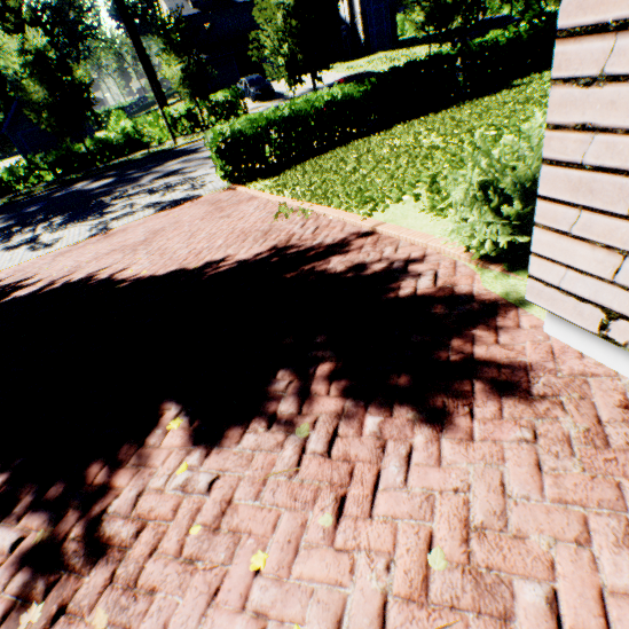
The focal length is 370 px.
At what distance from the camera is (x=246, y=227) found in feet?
23.0

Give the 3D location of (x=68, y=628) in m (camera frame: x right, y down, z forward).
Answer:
(-1.27, 1.61, 1.96)

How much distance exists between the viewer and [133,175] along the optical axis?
58.5 feet

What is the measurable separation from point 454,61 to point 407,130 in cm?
459

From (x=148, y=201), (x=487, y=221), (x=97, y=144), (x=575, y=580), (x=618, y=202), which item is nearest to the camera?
(x=575, y=580)

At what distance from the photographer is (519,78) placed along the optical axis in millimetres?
13997

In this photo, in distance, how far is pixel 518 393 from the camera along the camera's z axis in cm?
240

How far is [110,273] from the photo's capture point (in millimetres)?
7016

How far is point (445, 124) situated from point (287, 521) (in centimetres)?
1092

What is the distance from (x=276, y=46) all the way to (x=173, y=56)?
1002cm

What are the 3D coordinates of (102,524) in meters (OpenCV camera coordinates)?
(-1.35, 1.33, 2.38)

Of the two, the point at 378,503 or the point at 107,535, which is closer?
the point at 378,503

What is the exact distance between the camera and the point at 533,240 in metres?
2.31

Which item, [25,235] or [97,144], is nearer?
[25,235]

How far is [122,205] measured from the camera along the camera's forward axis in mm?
13305

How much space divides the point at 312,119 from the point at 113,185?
1087 centimetres

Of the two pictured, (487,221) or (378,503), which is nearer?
(378,503)

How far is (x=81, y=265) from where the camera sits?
8.35 metres

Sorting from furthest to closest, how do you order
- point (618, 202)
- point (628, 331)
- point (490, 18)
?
point (490, 18) → point (628, 331) → point (618, 202)

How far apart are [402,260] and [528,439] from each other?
239 centimetres

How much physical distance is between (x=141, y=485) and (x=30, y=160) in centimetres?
2751

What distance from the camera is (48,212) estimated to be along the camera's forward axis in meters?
15.6

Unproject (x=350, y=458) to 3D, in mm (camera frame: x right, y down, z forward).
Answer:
(217, 886, 2326)
